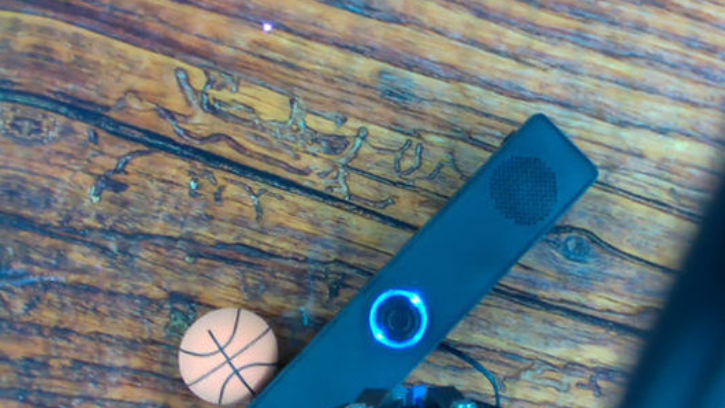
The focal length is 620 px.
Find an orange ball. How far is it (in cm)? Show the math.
Position in the image: (229, 355)
Opposite edges: (178, 356), (277, 356)
Size in pixels = 277 - 178 = 99 px
Physical size: about 5.9 cm
Distance from the camera = focal length * physical size / size in pixels = 620 * 5.9 / 99 = 36.9 cm
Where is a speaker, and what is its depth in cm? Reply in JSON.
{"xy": [504, 219], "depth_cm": 39.3}
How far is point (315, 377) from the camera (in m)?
0.387
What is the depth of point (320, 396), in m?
0.387
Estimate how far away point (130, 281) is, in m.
0.425
